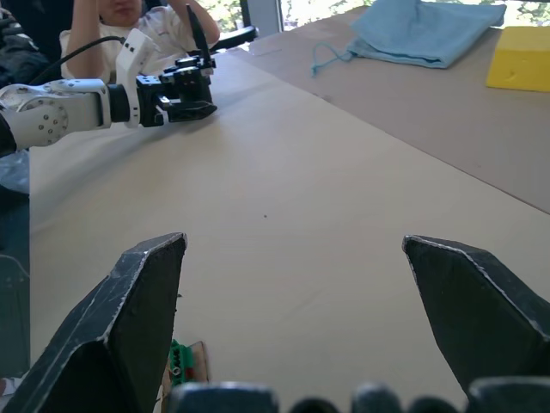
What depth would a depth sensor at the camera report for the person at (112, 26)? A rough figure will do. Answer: The person at (112, 26) sits about 81 centimeters away.
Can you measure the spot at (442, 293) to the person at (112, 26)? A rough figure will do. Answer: They're about 96 centimeters apart.
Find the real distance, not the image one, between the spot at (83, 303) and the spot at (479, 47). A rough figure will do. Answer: That's roughly 64 centimeters.
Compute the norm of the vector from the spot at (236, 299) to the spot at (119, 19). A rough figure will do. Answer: ~83 centimeters
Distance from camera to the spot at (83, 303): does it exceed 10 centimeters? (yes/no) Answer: no
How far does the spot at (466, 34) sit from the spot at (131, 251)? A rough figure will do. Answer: Roughly 61 centimeters.
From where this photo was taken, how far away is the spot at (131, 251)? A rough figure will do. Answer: Maybe 8 centimeters.
